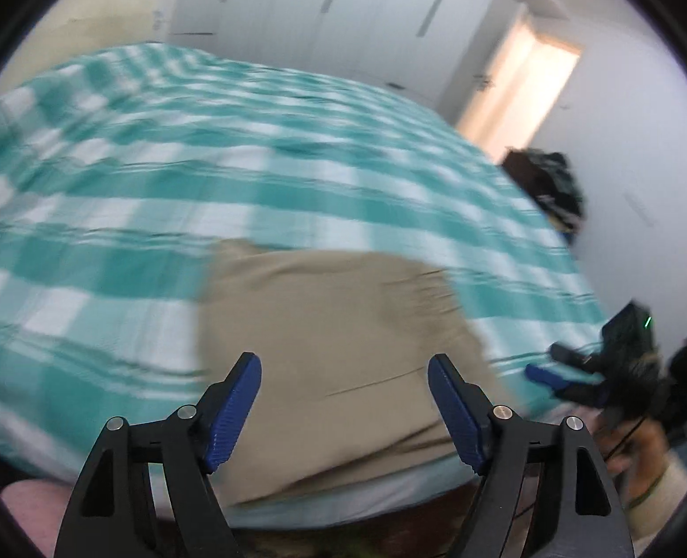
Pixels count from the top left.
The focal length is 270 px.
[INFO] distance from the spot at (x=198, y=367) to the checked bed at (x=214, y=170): 340 millimeters
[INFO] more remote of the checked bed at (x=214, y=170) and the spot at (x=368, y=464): the checked bed at (x=214, y=170)
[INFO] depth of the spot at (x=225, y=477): 149 millimeters
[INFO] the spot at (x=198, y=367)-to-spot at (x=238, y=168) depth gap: 218 millimeters
